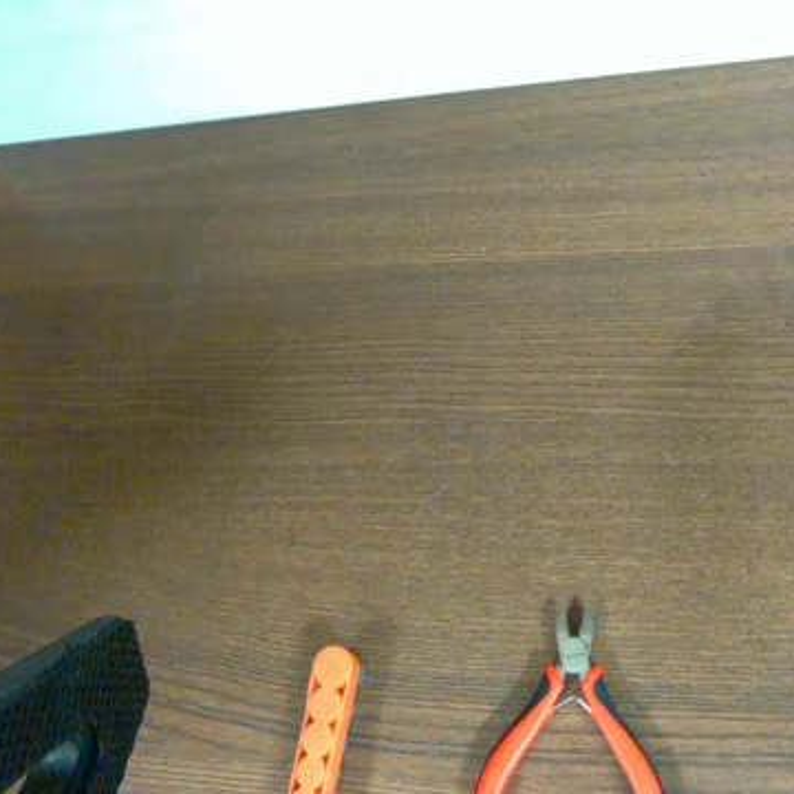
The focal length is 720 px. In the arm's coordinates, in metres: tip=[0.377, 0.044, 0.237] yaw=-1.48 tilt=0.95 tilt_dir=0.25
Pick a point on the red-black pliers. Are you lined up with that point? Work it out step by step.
Red-black pliers: at (570, 671)
Going straight down, the gripper lands at: (603, 732)
Error right in the image ~ -0.013 m
Error up in the image ~ 0.025 m
Image right, in the arm's axes = (cos(yaw), sin(yaw)) = (cos(-1.48), sin(-1.48)) = (0.091, -0.996)
Image up, in the arm's axes = (-sin(yaw), cos(yaw)) = (0.996, 0.091)
Move = error right * image right + error up * image up = -0.013 * (0.091, -0.996) + 0.025 * (0.996, 0.091) = (0.024, 0.015) m
Target = tip + move = (0.377, 0.044) + (0.024, 0.015) = (0.401, 0.059) m
Distance to move = sqrt(0.024**2 + 0.015**2) = 0.028 m
Lined up (within 0.02 m)? 0.028 >= 0.02, so no
